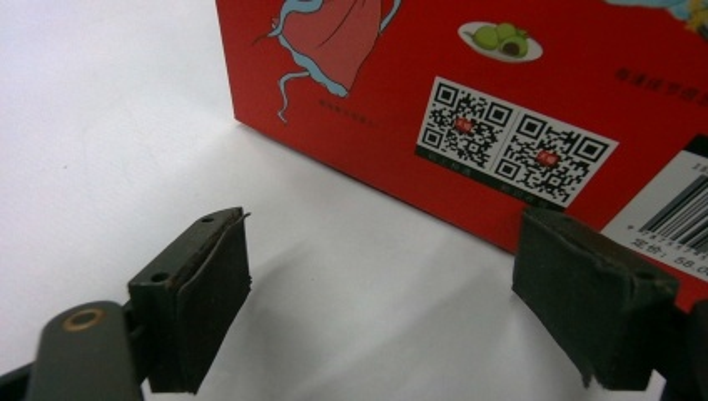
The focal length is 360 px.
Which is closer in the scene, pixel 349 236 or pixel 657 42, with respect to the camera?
pixel 657 42

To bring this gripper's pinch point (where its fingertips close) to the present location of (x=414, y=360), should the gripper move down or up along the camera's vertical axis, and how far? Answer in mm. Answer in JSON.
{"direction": "down", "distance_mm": 36}

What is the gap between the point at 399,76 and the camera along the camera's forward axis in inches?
3.66

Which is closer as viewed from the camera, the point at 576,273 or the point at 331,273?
the point at 576,273

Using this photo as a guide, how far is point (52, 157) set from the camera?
133 mm

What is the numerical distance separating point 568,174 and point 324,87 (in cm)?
7.0

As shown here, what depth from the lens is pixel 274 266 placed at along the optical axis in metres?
0.112

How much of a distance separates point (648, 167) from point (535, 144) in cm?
2.3

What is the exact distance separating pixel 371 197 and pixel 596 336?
0.246ft

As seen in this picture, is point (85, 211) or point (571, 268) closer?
point (571, 268)

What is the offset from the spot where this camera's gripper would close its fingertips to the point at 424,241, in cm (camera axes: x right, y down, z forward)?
(1.3, 0.6, 0.3)

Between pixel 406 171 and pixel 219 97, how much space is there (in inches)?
3.64

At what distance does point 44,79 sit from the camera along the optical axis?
157 millimetres

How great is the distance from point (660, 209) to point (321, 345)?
89 mm

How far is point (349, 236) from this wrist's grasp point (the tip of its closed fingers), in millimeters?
12

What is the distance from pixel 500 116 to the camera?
0.290ft

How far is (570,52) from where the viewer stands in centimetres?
7.2

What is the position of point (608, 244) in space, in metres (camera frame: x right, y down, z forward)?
(0.049, 0.009, 0.070)

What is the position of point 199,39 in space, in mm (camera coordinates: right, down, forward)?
(-74, -78, 173)

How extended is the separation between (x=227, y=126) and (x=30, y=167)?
71mm

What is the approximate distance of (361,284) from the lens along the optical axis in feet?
0.358

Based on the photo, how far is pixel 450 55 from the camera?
0.085 metres

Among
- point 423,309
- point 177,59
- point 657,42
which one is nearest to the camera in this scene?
point 657,42

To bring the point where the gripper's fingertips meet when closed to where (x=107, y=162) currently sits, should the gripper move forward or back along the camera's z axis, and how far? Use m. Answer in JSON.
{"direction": "forward", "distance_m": 0.019}

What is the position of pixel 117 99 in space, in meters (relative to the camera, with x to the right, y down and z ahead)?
(-0.099, -0.042, 0.150)

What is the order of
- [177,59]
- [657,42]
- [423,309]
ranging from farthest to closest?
[177,59]
[423,309]
[657,42]

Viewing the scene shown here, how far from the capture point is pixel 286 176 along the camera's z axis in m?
0.130
